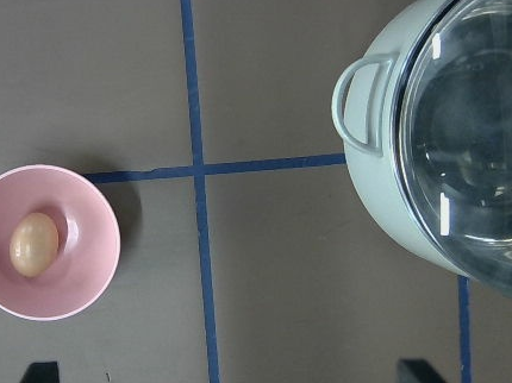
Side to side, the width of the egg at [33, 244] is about 2.1 inches.
